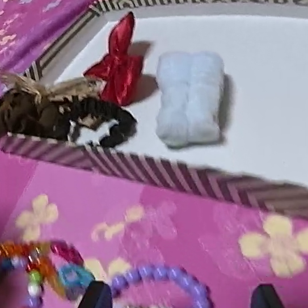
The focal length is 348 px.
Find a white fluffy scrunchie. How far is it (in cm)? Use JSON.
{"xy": [190, 97], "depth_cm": 22.8}
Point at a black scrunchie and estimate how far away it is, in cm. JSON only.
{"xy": [109, 126], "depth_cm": 28.9}
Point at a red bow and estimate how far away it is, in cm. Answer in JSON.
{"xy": [116, 63], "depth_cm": 30.4}
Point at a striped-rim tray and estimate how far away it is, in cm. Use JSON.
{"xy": [193, 180], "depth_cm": 20.8}
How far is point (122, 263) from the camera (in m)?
0.22
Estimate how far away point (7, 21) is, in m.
0.59
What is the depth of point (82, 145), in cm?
22.9
